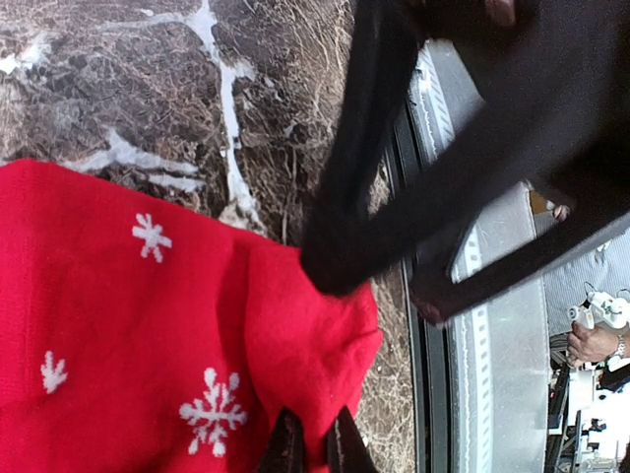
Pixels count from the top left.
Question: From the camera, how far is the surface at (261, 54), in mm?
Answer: 130 millimetres

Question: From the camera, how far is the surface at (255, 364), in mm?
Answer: 84 millimetres

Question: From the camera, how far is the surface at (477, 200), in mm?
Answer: 48 millimetres

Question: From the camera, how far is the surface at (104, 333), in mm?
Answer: 65 millimetres

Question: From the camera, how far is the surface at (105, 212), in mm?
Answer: 70 millimetres

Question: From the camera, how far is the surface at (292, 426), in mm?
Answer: 74 millimetres

